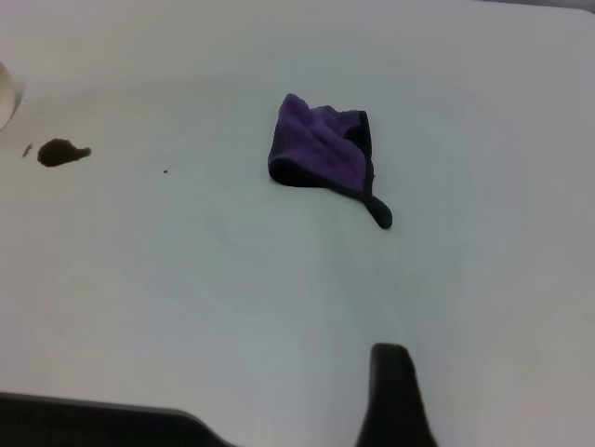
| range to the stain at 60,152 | 635 mm |
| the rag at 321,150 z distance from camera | 623 mm |
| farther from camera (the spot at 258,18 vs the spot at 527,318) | the spot at 258,18 |
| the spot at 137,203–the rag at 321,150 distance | 205 mm |
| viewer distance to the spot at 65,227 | 576 mm |
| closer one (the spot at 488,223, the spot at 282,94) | the spot at 488,223 |
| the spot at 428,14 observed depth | 784 mm |
